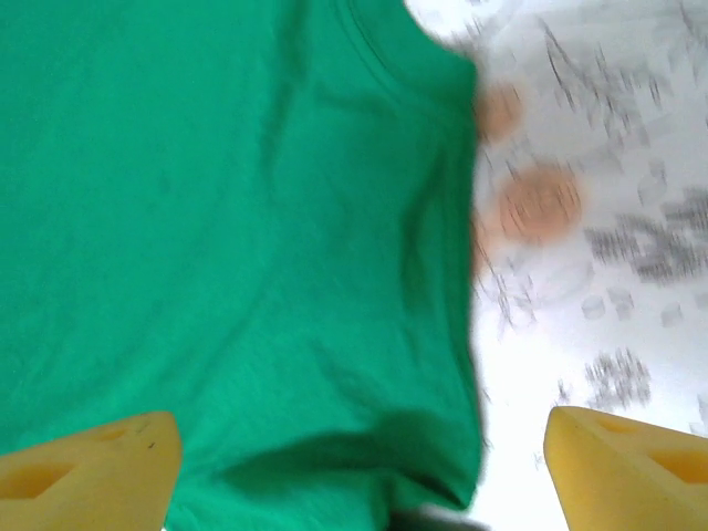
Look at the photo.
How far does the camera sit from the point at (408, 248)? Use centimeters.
The camera is 17.6cm from the point at (408, 248).
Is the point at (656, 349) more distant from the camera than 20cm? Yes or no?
no
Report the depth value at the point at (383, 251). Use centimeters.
The depth is 17.9cm.
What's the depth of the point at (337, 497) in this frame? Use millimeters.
It's about 179mm away.
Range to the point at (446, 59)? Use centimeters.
About 17.3cm from the camera.
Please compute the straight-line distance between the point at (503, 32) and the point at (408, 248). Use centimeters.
About 8.9cm, straight-line.
